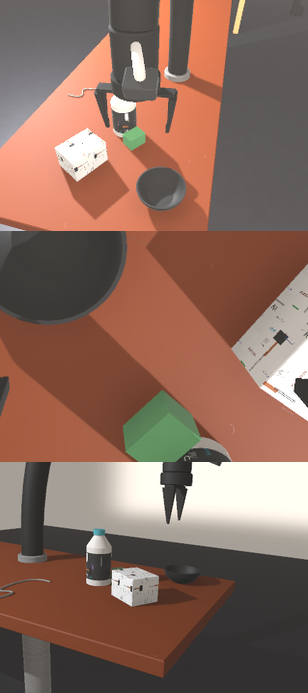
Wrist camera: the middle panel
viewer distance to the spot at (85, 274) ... 30.6 cm
